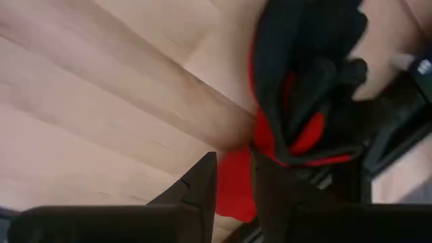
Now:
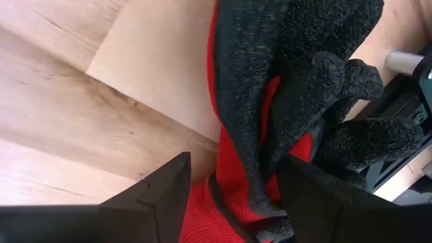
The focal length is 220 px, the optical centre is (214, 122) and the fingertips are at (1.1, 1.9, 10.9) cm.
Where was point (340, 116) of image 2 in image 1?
[344, 97]
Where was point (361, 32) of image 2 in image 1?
[353, 39]
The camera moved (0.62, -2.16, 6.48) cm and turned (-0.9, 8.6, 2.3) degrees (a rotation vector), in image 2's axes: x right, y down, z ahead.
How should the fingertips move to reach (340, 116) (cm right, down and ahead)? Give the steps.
In image 1: (344, 97)
Lens distortion: small
Without the rotation = (344, 97) rotated by (0.9, -8.6, -2.3) degrees = (302, 91)
Disparity in x = 302 − 340 = -38 px
Pixels from centre = 302 − 214 = 88 px
Depth = (focal length × move right − pixels from centre × move ahead) ÷ disparity = (220 × 0.62 − 88 × 6.48) ÷ (-38) = (136.4 − 570.24) ÷ (-38) = -433.84 ÷ (-38) = 11.4 cm
Right of the camera = (x − centre x) × depth ÷ focal length = (340 − 214) × 11.4 ÷ 220 = 6.5 cm
Down from the camera = (y − centre y) × depth ÷ focal length = (116 − 122) × 11.4 ÷ 220 = -0.3 cm
Offset = (right, down, depth) − fingertips = (6.5, -0.3, 11.4) − (1.1, 1.9, 10.9) = (5.4, -2.2, 0.5) cm
Between the fingers? no
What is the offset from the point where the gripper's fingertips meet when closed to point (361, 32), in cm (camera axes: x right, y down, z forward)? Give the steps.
In image 1: (353, 39)
Lens distortion: small
Without the rotation = (353, 39) rotated by (0.9, -8.6, -2.3) degrees = (308, 37)
Disparity in x = 308 − 361 = -53 px
Pixels from centre = 308 − 214 = 94 px
Depth = (focal length × move right − pixels from centre × move ahead) ÷ disparity = (220 × 0.62 − 94 × 6.48) ÷ (-53) = (136.4 − 609.12) ÷ (-53) = -472.72 ÷ (-53) = 8.9 cm
Right of the camera = (x − centre x) × depth ÷ focal length = (361 − 214) × 8.9 ÷ 220 = 5.9 cm
Down from the camera = (y − centre y) × depth ÷ focal length = (32 − 122) × 8.9 ÷ 220 = -3.6 cm
Offset = (right, down, depth) − fingertips = (5.9, -3.6, 8.9) − (1.1, 1.9, 10.9) = (4.8, -5.5, -2.0) cm
Between the fingers? no
